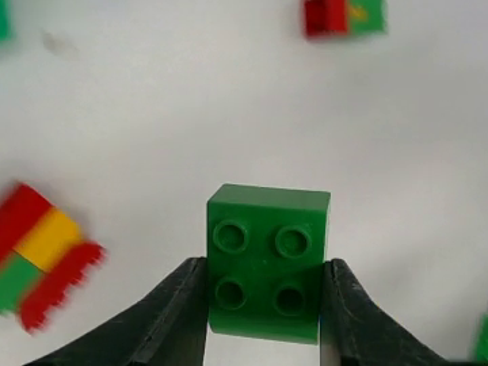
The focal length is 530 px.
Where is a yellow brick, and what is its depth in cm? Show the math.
Position in the image: (54, 236)
Edge pixels: (30, 262), (69, 219)
Apparent span = sqrt((69 - 30)^2 + (262 - 219)^2) = 58 px
Physical span: about 3.2 cm
Depth = focal length * physical span / apparent span = 530 * 3.2 / 58 = 29.2 cm
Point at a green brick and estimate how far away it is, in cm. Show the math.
Position in the image: (265, 231)
Edge pixels: (208, 257), (321, 268)
Apparent span = sqrt((321 - 208)^2 + (268 - 257)^2) = 114 px
Physical span: about 3.0 cm
Depth = focal length * physical span / apparent span = 530 * 3.0 / 114 = 13.9 cm
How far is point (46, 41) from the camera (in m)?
0.309
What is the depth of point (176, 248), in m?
0.381
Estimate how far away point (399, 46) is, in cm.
48.1
